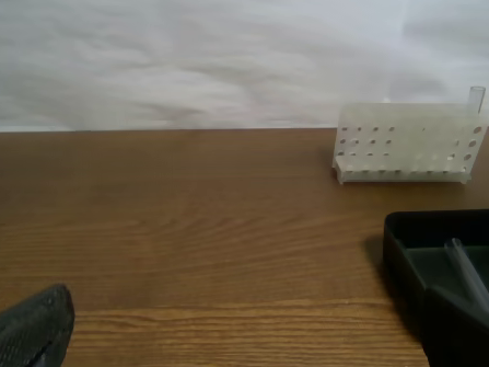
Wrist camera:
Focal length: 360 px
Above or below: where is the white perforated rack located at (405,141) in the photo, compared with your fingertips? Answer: The white perforated rack located at (405,141) appears above the fingertips in the photo.
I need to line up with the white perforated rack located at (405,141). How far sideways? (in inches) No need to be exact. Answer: 8 in right, more or less.
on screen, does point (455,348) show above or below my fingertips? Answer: In the image, point (455,348) is below the fingertips.
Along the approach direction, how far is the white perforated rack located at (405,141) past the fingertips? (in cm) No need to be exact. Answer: The white perforated rack located at (405,141): 36 cm.
